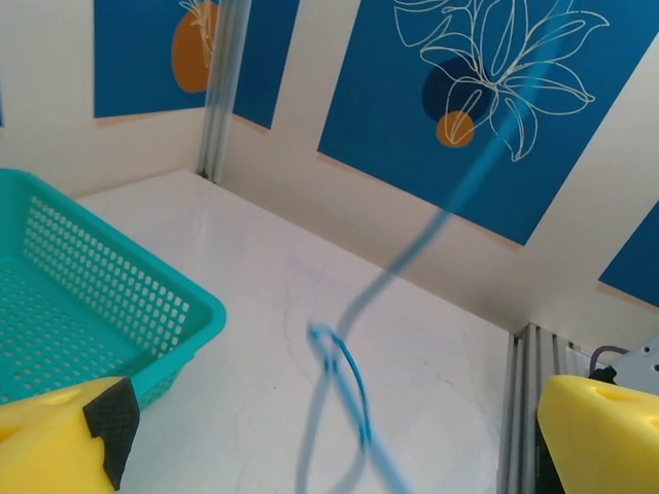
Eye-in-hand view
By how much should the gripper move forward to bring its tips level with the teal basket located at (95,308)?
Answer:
299 millimetres
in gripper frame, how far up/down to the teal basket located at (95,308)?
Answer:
down by 181 millimetres
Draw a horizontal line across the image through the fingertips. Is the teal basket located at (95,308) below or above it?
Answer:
above
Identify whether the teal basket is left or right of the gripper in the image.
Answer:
left
